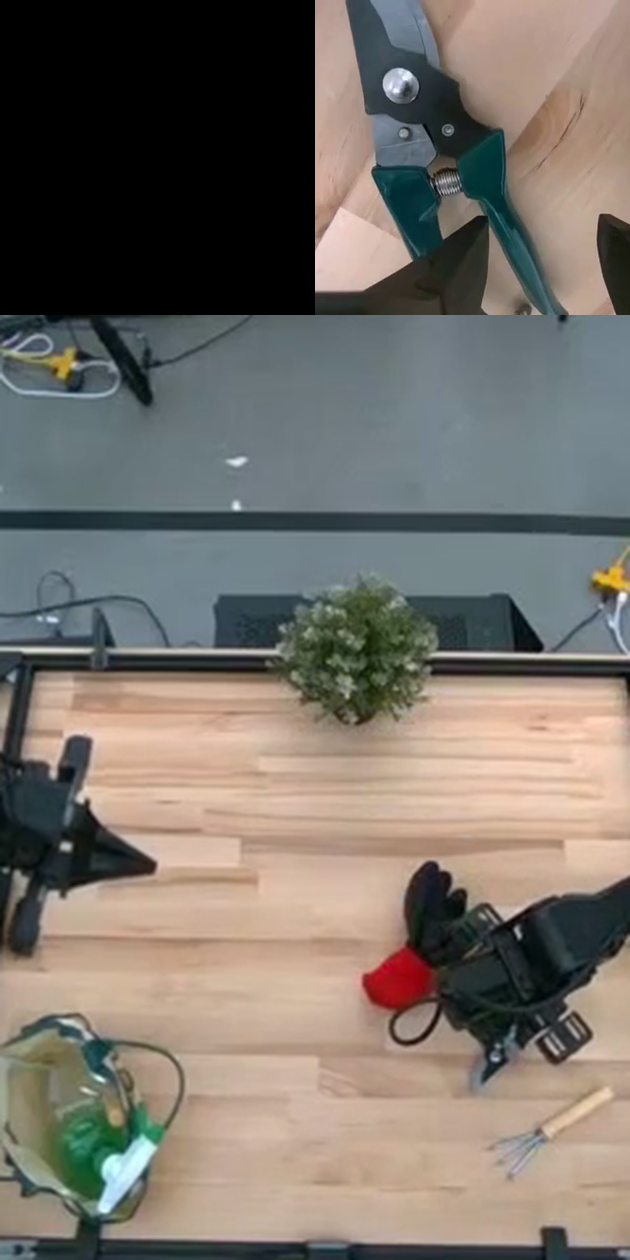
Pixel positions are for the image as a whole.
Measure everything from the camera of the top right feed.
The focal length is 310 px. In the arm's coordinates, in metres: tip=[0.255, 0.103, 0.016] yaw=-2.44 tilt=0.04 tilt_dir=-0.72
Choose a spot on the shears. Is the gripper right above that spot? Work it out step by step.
Shears: pixel (437, 182)
Spot straight below the gripper: (540, 198)
Gap right in the picture ~ -0.039 m
Gap up in the picture ~ 0.012 m
Picture right, in the arm's axes = (cos(yaw), sin(yaw)) = (cos(-2.44), sin(-2.44)) = (-0.764, -0.645)
Picture up, in the arm's axes = (-sin(yaw), cos(yaw)) = (0.645, -0.764)
Move = gap right * picture right + gap up * picture up = -0.039 * (-0.764, -0.645) + 0.012 * (0.645, -0.764) = (0.038, 0.016) m
Target = tip + move = (0.255, 0.103) + (0.038, 0.016) = (0.293, 0.119) m
Distance to move = sqrt(0.038**2 + 0.016**2) = 0.041 m
Lined up (within 0.02 m)? 0.041 >= 0.02, so no
